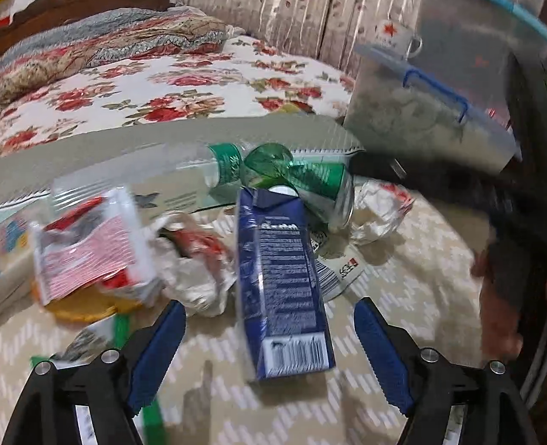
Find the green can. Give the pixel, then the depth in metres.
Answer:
[320, 189], 0.194 metres

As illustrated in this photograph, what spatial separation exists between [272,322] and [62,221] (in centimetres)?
15.0

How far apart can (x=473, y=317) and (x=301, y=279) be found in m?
0.241

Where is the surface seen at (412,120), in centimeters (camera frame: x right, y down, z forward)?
(31.3, -23.4, 50.1)

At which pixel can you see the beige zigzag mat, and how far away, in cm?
[278,433], 12.3 cm

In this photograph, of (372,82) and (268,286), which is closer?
(268,286)

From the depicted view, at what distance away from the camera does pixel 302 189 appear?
0.197 m

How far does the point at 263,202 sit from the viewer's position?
17.2cm

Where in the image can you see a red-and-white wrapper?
[86,250]

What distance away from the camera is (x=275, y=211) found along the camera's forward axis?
0.555ft

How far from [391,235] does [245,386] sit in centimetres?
23.1

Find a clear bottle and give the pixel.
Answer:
(210, 168)

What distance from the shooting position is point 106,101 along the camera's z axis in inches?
22.84

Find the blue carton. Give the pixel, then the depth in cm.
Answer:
(282, 288), 13.8 cm

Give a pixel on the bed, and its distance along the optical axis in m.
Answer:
(142, 91), 0.653 m

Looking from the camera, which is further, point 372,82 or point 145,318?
point 372,82

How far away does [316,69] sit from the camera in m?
1.058

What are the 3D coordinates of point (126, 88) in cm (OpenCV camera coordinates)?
(-46.9, -44.0, 66.8)

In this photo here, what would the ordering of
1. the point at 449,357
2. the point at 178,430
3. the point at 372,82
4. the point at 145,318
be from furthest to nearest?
the point at 372,82
the point at 449,357
the point at 145,318
the point at 178,430

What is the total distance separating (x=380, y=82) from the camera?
0.513 meters

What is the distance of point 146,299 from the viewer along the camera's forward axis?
0.138 metres

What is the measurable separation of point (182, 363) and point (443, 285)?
10.85 inches

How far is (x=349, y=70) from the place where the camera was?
1136 mm
